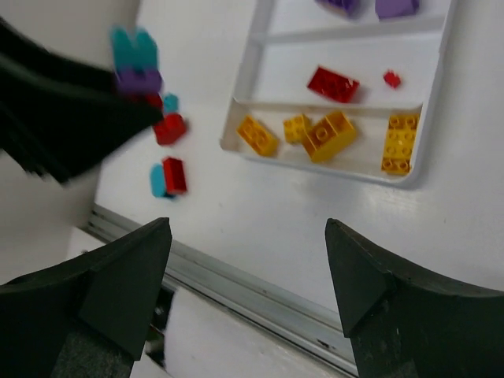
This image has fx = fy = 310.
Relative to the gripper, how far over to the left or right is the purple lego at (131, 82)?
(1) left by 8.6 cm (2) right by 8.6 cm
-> 1
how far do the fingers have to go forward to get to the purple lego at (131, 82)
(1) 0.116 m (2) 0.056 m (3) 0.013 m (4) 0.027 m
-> 1
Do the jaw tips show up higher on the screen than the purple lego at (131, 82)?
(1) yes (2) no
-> 2
